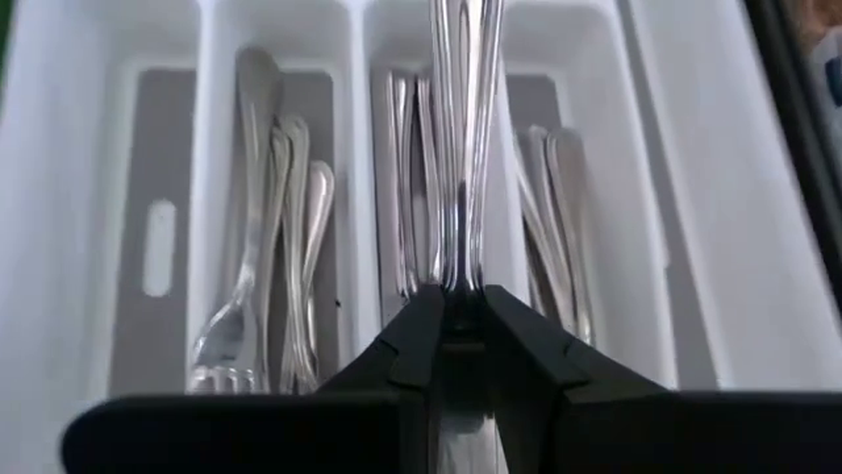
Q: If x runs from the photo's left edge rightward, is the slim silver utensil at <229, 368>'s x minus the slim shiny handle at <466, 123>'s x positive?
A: no
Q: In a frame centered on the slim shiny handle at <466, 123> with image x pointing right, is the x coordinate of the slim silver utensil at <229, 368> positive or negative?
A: negative
